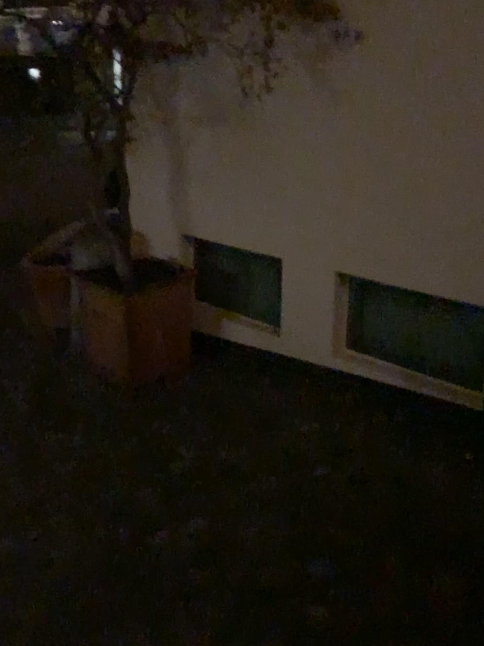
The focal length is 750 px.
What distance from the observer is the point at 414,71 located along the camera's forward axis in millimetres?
3028

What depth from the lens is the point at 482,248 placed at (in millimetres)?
3012

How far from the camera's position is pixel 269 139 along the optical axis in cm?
368

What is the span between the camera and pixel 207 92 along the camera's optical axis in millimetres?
3942

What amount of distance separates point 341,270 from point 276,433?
823 millimetres

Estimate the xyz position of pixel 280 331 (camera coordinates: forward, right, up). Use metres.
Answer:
(3.98, 0.20, -0.05)

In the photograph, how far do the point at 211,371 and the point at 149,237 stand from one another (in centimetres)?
93

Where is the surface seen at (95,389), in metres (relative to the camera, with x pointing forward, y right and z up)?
(4.03, -0.78, -0.35)

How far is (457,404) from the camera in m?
3.40

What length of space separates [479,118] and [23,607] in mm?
2331

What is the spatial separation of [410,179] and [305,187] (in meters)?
0.58

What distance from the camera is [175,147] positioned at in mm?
4184

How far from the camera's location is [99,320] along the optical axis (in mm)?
3946

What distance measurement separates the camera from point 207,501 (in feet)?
9.36

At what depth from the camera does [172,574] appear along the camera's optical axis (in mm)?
2399

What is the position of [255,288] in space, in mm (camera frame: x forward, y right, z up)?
(4054, 70, 187)
